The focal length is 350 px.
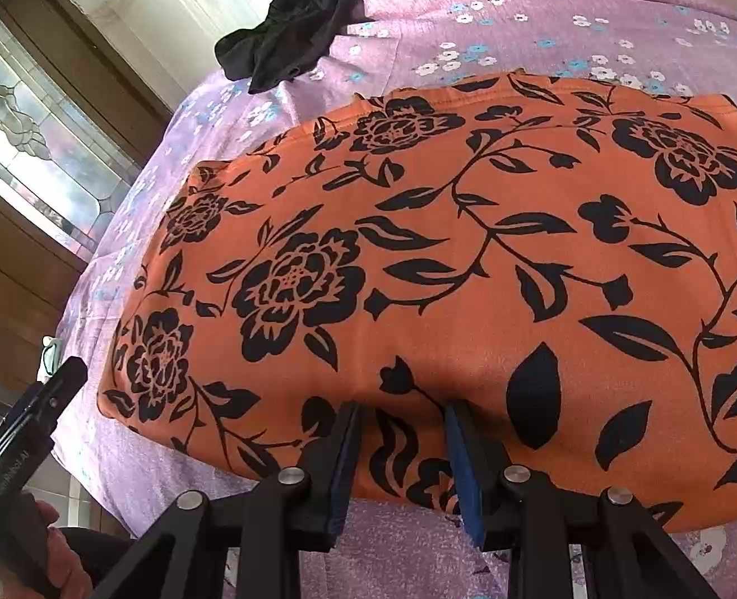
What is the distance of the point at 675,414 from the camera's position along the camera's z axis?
7.0 cm

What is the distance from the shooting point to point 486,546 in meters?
0.057

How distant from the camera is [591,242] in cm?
11.4

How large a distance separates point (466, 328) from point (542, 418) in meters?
0.040

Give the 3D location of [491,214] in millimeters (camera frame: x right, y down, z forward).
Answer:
(53, -37, 141)

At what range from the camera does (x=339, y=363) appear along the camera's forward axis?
0.125 meters

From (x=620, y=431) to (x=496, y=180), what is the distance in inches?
4.78

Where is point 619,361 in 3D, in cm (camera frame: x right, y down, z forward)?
(7.7, 1.9, 8.5)

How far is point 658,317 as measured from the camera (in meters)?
0.088

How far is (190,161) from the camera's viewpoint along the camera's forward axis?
0.437 meters

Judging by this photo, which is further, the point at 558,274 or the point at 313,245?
the point at 313,245

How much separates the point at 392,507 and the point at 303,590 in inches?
2.56

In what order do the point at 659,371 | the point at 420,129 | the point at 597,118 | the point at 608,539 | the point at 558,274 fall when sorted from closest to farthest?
the point at 608,539, the point at 659,371, the point at 558,274, the point at 597,118, the point at 420,129

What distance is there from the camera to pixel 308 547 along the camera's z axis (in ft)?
0.194

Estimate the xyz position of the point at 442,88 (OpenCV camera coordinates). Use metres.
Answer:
(0.051, -0.157, 0.217)

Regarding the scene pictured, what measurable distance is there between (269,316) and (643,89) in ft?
1.076

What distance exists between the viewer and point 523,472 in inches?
2.68

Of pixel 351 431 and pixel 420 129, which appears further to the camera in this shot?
pixel 420 129

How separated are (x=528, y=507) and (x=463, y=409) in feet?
0.146

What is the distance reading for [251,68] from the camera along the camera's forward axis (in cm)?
47.6

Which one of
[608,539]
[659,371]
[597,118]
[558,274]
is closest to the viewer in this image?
[608,539]

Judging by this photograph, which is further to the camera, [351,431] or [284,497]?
[351,431]

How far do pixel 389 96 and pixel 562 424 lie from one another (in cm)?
24.8
